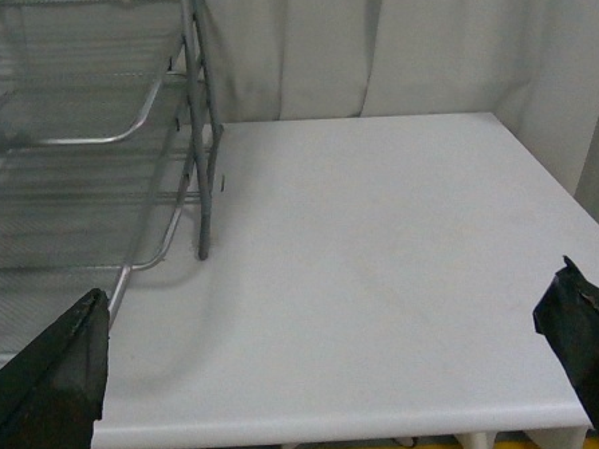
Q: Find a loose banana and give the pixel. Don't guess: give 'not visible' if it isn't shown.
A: not visible
Q: tcp to the rack near (190, 44) along the approach axis, how far
Roughly is fine. Don't use digits. Don't guess: give 'not visible' if it isn't shown.
A: Four hundred millimetres.
